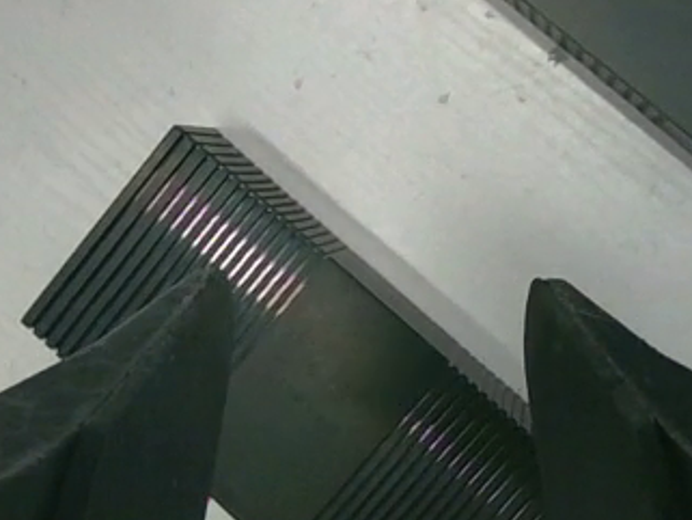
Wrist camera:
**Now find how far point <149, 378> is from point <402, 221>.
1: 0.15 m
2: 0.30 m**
1

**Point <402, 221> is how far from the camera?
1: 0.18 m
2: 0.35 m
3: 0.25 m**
3

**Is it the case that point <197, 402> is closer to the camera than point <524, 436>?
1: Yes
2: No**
1

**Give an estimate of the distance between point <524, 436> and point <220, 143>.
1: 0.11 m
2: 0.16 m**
1

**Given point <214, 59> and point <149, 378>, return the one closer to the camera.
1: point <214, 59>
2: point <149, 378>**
2

